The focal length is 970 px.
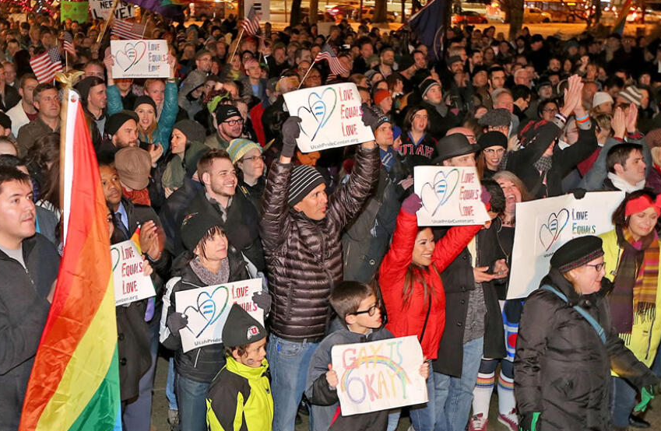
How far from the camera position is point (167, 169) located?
753 cm

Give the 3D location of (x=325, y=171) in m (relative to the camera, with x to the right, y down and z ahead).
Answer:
(-0.04, -0.36, 7.89)

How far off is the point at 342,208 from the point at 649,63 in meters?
16.7

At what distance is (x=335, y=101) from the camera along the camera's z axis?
5.73m

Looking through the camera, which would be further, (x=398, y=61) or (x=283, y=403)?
(x=398, y=61)

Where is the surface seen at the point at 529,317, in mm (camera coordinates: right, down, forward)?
(1063, 549, 5239)

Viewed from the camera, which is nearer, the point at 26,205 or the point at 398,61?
the point at 26,205

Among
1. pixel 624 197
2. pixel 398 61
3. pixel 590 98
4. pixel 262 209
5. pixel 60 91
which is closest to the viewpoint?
pixel 262 209

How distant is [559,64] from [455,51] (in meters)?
2.22

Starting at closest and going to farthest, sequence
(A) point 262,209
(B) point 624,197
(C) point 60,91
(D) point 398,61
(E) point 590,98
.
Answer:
1. (A) point 262,209
2. (B) point 624,197
3. (C) point 60,91
4. (E) point 590,98
5. (D) point 398,61

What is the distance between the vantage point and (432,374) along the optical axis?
233 inches

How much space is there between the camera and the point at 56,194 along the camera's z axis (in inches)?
211

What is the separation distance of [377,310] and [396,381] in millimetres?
371

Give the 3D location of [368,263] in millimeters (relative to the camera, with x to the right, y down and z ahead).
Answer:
(246, 310, 6289)

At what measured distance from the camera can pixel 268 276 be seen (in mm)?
5609

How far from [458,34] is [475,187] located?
806 inches

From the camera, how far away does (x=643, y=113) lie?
12382 millimetres

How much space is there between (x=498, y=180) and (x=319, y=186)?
5.37 ft

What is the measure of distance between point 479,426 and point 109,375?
3.17 m

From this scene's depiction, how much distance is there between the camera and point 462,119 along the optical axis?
1115 cm

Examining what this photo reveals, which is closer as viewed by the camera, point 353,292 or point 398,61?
point 353,292

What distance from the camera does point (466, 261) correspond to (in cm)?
603

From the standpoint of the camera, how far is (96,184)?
4.33 m
